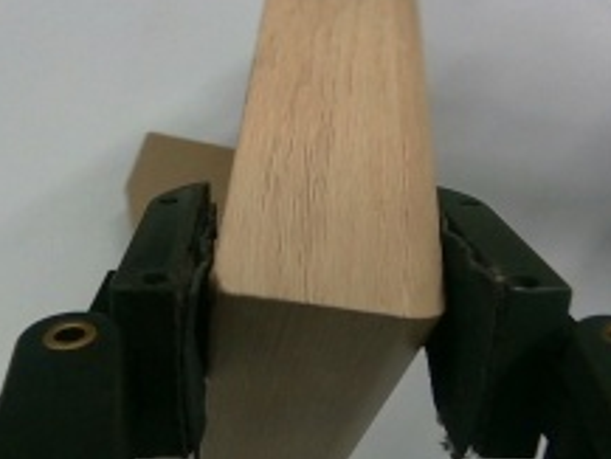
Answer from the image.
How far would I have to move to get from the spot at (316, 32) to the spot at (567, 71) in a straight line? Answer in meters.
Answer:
0.235
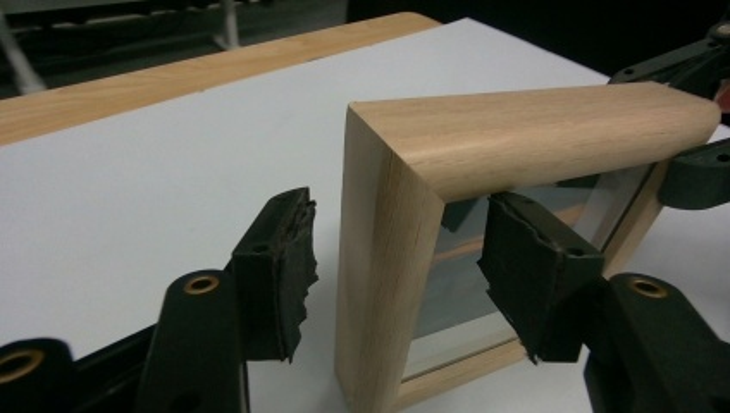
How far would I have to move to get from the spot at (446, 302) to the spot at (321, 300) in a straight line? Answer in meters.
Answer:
0.088
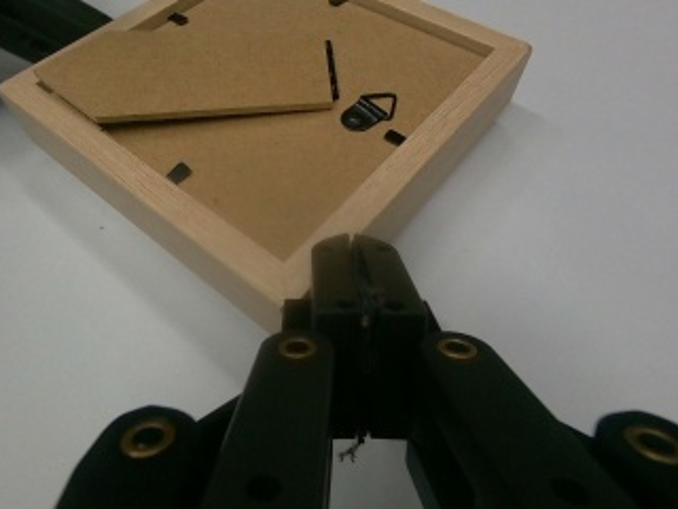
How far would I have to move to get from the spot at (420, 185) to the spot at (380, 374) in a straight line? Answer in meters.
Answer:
0.067
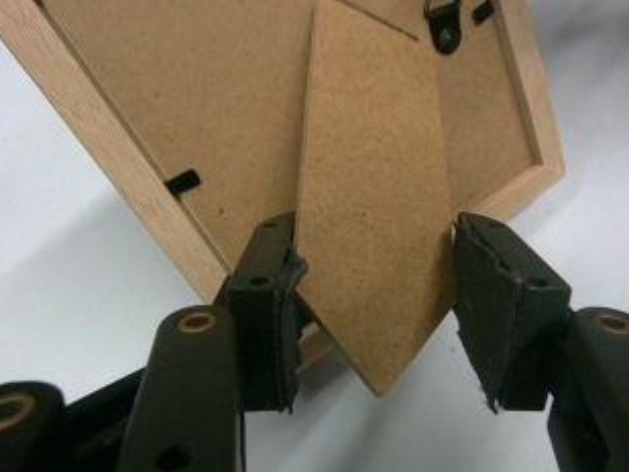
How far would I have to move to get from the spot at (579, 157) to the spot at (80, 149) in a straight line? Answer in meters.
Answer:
0.220
